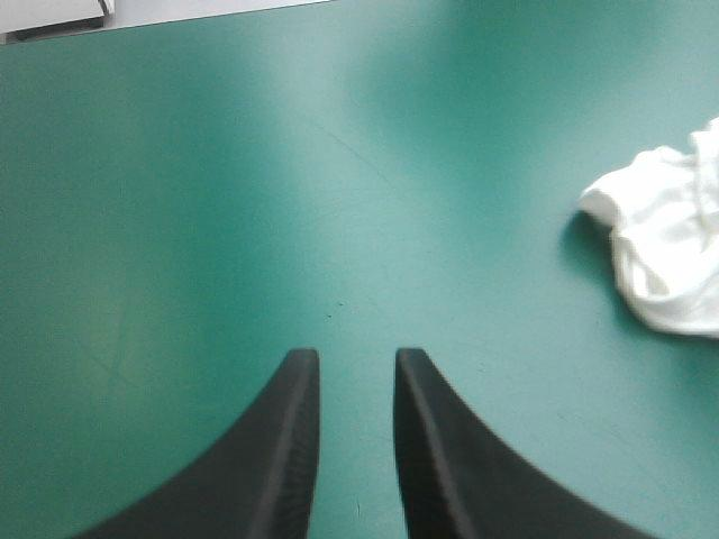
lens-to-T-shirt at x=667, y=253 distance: 44.5 centimetres
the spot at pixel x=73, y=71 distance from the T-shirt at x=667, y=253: 63.1 centimetres
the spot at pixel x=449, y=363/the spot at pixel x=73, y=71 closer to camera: the spot at pixel x=449, y=363
